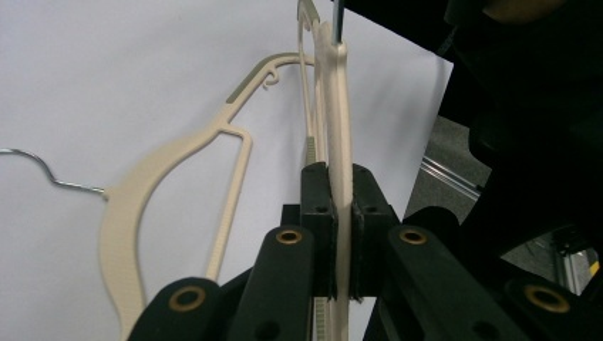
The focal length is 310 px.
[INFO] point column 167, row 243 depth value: 175 mm.
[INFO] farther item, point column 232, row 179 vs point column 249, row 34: Point column 249, row 34.
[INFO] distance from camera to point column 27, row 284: 145 mm.
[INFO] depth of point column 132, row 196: 185 mm.
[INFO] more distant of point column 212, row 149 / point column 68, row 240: Point column 212, row 149.
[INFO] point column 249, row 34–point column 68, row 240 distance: 253 mm.
